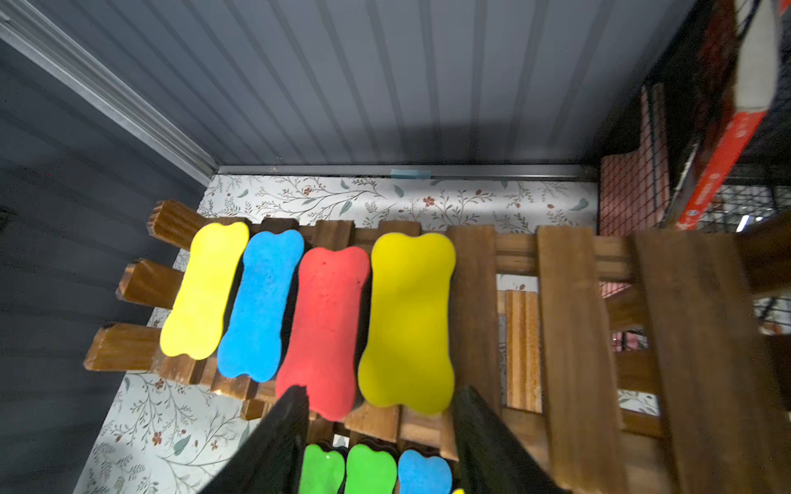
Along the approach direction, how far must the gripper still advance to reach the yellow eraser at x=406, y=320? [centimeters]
2.9
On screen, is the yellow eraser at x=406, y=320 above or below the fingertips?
above
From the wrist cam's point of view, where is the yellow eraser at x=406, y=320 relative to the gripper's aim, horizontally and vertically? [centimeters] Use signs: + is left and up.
-0.9, +0.8
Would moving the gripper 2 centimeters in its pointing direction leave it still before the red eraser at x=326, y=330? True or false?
true
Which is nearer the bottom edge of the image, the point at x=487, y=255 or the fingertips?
the fingertips
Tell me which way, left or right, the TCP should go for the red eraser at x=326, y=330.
left
